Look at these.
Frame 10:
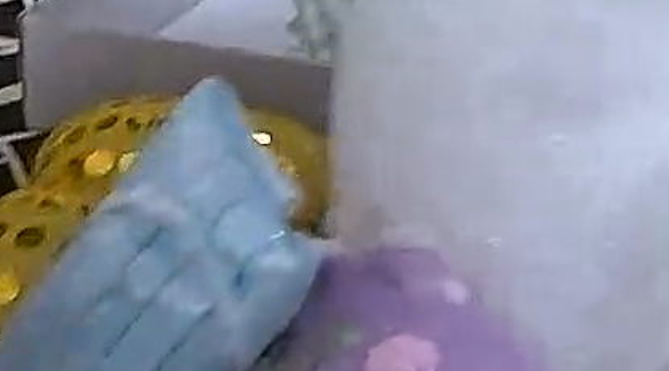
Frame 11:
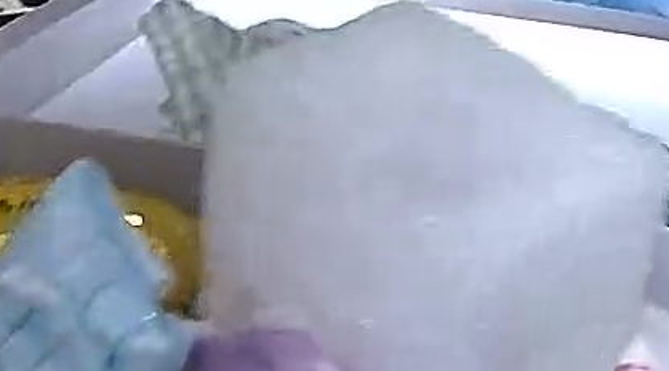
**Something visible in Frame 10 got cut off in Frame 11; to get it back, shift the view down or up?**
down

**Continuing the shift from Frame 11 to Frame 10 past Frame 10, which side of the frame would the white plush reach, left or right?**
right

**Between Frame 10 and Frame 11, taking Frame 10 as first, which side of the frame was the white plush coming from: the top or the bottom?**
the top

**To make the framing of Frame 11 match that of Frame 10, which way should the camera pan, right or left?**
left

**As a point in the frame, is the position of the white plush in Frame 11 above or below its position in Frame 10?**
below

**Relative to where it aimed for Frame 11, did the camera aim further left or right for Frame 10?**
left

